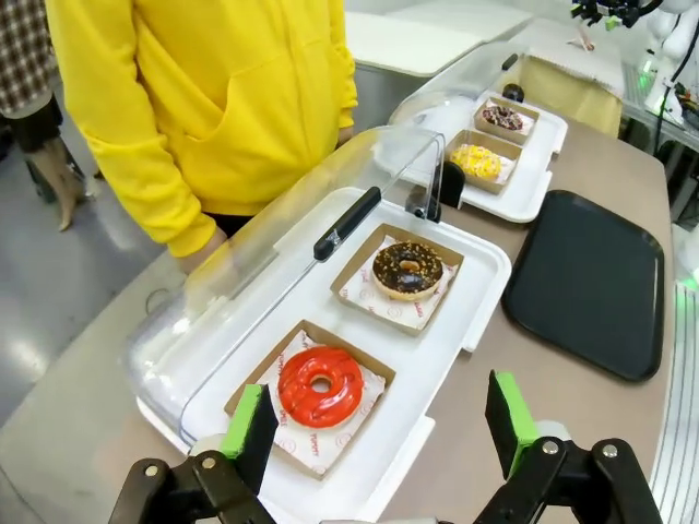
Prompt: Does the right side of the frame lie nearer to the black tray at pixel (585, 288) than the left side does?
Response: yes

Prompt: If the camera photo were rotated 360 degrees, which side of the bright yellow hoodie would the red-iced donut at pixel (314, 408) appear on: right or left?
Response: right

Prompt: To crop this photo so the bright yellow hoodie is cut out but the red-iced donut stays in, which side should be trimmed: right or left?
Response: left

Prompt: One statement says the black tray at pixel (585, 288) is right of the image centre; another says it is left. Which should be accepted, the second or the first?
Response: the first

